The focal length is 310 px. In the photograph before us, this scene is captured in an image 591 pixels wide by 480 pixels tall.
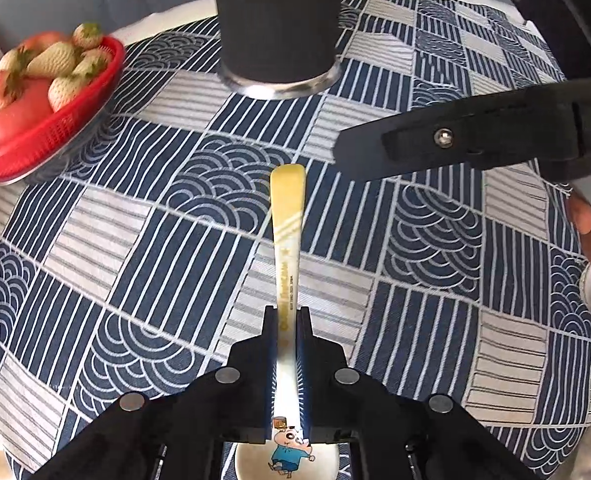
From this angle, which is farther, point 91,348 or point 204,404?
point 91,348

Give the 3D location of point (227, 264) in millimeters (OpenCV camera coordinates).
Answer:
(-40, 15, 179)

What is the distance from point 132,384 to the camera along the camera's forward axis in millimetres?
145

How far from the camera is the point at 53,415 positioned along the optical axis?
0.418 feet

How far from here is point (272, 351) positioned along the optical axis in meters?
0.093

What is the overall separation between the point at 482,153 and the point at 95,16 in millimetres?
482

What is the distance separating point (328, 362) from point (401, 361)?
91 millimetres

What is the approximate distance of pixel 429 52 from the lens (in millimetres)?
298

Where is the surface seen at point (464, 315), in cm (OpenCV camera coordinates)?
(10.8, 4.7, 17.0)

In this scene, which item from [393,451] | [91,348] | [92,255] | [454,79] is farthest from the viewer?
[454,79]

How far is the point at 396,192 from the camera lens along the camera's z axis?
0.673 ft

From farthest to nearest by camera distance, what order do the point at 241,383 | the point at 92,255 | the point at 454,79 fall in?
the point at 454,79
the point at 92,255
the point at 241,383

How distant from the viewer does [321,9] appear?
18.1 cm

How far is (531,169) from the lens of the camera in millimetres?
227

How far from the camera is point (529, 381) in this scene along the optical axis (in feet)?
0.491

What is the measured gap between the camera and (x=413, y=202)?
0.202m

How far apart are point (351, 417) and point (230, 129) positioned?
212 mm

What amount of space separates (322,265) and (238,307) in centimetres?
5.5

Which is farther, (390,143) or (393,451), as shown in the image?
(390,143)

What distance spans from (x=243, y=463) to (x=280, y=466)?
1.3 centimetres

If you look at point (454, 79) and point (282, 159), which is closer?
point (282, 159)

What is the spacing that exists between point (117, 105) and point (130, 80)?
0.148 feet

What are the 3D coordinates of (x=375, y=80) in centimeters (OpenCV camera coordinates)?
(7.8, -15.2, 25.9)
